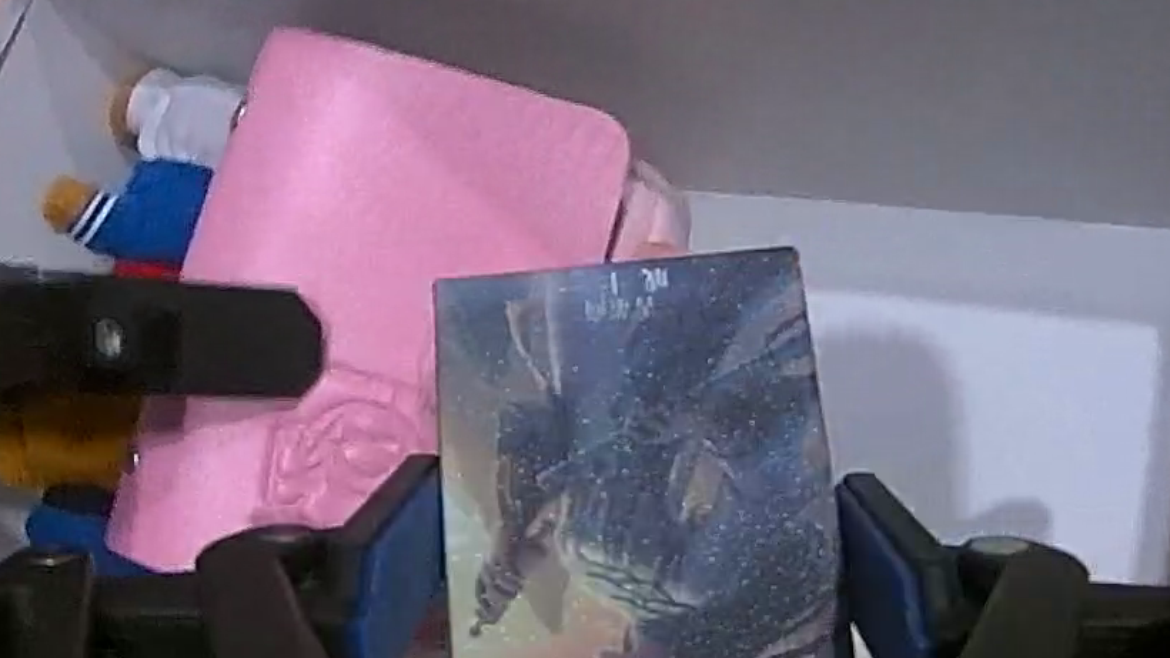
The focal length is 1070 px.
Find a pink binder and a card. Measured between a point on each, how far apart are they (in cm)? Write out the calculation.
Pink binder: pixel (374, 171), depth: about 18.7 cm
Card: pixel (635, 456), depth: about 13.3 cm
Difference across the image: about 6.2 cm
Depth difference = 18.7 - 13.3 = 5.4 cm
Distance = sqrt(difference across the image^2 + depth difference^2) = sqrt(6.2^2 + 5.4^2) = 8.2 cm
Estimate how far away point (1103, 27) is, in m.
0.158
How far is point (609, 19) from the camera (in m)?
0.189
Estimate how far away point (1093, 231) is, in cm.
21.1
